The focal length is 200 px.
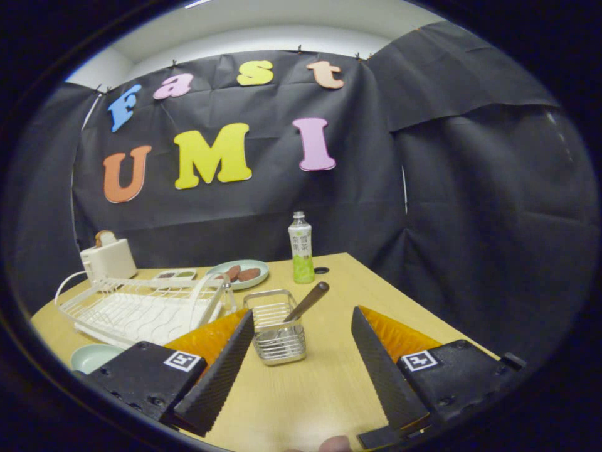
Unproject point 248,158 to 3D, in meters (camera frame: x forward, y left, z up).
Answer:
(0.799, 0.226, 0.331)

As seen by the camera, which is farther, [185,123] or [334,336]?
[185,123]

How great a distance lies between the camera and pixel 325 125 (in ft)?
2.761

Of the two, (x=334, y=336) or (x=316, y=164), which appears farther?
(x=316, y=164)

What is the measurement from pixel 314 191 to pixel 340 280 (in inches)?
19.36

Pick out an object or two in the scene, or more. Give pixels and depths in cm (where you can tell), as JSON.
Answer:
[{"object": "white dish rack", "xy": [142, 309]}, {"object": "green bottle", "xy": [301, 248], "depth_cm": 50.5}, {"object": "spoon", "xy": [305, 302]}, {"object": "toaster", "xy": [108, 257]}, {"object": "small wire basket", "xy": [276, 328]}, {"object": "wooden table", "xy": [311, 389]}]

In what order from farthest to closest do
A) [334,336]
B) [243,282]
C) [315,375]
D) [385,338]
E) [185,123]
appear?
[185,123]
[243,282]
[334,336]
[315,375]
[385,338]

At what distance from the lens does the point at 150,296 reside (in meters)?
0.373

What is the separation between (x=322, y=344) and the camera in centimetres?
25.5

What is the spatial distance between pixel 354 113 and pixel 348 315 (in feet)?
3.289

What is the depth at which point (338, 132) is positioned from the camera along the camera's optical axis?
2.774 feet

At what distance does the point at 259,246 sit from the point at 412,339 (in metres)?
0.797

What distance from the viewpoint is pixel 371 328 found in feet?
0.350

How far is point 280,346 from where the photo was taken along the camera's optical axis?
8.45 inches

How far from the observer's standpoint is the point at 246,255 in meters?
0.834

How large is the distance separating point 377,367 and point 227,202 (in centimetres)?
82.5

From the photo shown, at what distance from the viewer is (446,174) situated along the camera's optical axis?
0.627 meters

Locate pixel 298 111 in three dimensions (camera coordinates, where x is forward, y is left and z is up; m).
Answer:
(0.821, 0.016, 0.630)
